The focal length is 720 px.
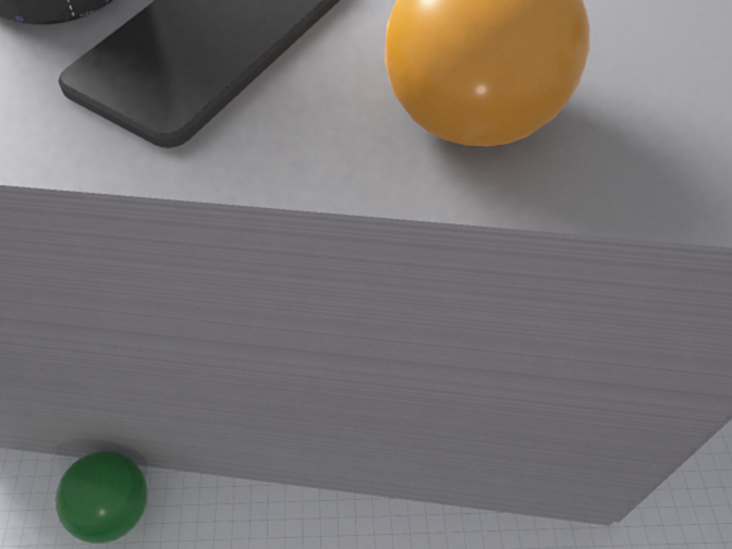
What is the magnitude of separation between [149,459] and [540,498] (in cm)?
30.0

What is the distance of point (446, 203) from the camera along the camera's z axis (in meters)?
0.29

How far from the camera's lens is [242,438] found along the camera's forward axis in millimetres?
501

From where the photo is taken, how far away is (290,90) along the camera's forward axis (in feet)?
1.07

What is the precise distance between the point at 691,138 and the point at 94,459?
0.44 meters

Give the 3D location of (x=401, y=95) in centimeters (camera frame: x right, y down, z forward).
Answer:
(1.4, -6.9, 28.1)

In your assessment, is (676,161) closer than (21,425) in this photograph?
Yes

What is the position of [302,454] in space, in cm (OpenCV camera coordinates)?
(-4.6, 12.9, 51.4)

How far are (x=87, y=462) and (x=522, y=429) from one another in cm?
31.1

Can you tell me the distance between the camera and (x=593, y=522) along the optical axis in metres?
0.56

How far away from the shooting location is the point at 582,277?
0.30 m

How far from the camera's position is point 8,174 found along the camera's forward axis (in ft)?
0.97

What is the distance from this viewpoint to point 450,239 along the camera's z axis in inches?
11.46

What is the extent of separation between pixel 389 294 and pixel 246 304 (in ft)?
0.24

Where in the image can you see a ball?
(101,497)

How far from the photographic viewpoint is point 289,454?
0.52 m
